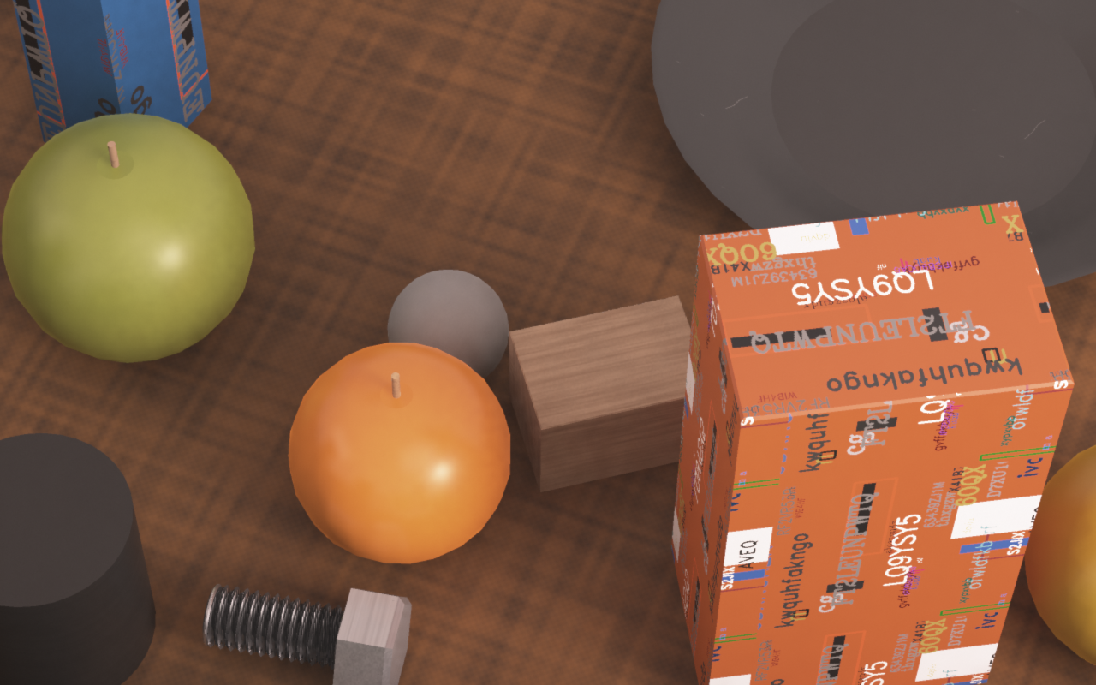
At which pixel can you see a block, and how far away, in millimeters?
(601,391), 860 millimeters

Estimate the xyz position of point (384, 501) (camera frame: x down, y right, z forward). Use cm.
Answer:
(4.8, -4.9, 82.1)

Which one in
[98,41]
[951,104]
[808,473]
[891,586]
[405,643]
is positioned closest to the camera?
[808,473]

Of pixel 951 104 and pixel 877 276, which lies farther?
pixel 951 104

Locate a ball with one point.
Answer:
[452,318]

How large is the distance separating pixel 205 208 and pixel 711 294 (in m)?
0.207

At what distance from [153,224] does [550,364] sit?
13.3 cm

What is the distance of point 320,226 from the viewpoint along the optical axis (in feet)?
3.100

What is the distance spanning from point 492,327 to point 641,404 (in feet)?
0.192

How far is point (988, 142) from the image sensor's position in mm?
965

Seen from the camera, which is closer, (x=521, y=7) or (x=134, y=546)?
(x=134, y=546)

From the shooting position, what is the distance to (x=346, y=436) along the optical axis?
0.823 m

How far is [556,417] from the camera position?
0.854m

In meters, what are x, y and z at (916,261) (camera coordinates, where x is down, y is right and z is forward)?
(-0.022, 0.099, 0.732)

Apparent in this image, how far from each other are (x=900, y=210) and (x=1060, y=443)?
105mm

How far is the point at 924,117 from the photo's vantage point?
0.971 metres

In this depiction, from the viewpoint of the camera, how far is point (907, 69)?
38.75 inches

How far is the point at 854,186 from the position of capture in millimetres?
953

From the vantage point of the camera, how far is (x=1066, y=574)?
808 millimetres
